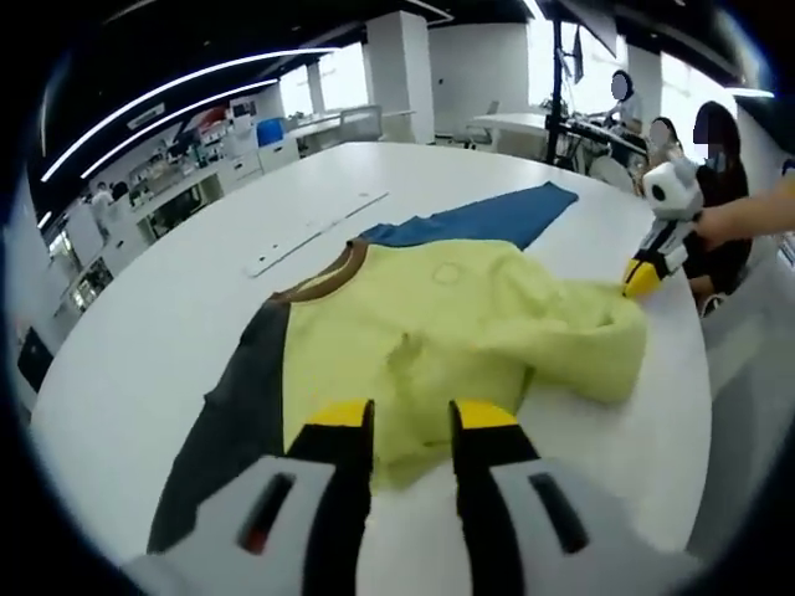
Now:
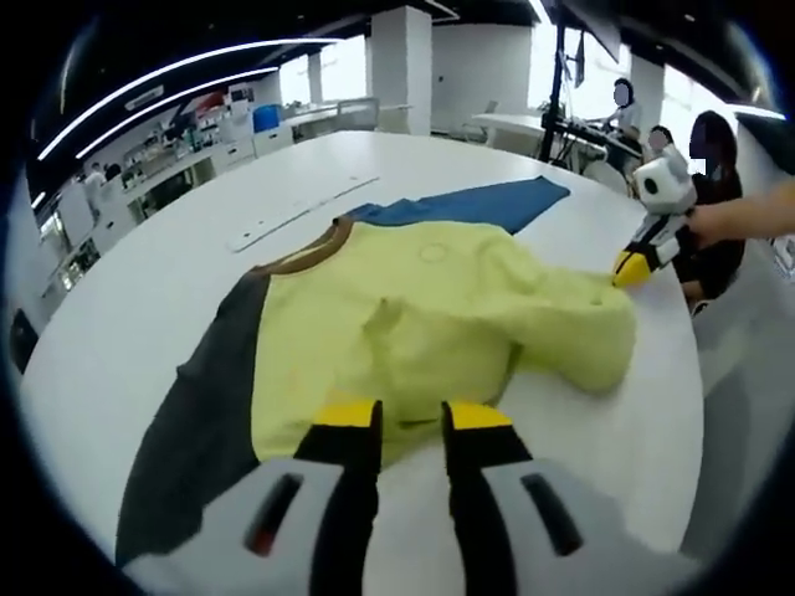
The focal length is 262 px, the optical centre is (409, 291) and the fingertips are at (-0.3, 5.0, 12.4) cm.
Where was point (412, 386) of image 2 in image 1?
[432, 409]
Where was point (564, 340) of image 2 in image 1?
[575, 359]
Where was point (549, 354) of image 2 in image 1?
[561, 372]
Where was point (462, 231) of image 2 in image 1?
[475, 249]
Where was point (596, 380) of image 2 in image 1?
[607, 394]
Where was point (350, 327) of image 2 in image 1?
[370, 353]
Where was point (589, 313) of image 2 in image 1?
[600, 334]
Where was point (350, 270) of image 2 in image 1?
[367, 295]
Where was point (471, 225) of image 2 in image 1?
[483, 242]
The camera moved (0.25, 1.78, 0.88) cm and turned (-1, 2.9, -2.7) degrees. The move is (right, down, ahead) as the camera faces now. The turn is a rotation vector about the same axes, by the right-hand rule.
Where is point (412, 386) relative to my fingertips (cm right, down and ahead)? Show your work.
Same point in image 1: (432, 409)
Lens distortion: too large to triangulate
Depth ≈ 14.0 cm
Right of the camera ≈ 0.2 cm
Down from the camera ≈ 5.3 cm
Offset = (right, down, depth) − fingertips = (0.2, 5.3, 14.0) − (-0.3, 5.0, 12.4) = (0.5, 0.3, 1.6) cm
Between the fingers? no
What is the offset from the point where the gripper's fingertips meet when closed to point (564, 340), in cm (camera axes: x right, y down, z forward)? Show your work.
Same point in image 1: (575, 359)
Lens distortion: too large to triangulate
Depth ≈ 15.5 cm
Right of the camera ≈ 10.6 cm
Down from the camera ≈ 3.4 cm
Offset = (right, down, depth) − fingertips = (10.6, 3.4, 15.5) − (-0.3, 5.0, 12.4) = (10.9, -1.6, 3.1) cm
Between the fingers? no
